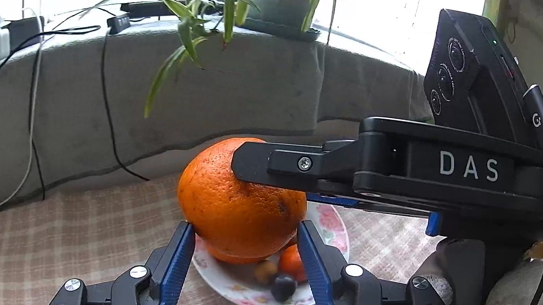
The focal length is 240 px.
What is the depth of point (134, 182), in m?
0.304
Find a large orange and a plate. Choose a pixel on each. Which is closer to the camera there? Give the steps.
Large orange: at (245, 220), depth ≈ 10.7 cm
Plate: at (234, 282), depth ≈ 19.9 cm
Comparison: 10.7 < 19.9
Answer: large orange
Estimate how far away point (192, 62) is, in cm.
26.0
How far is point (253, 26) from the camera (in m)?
0.286
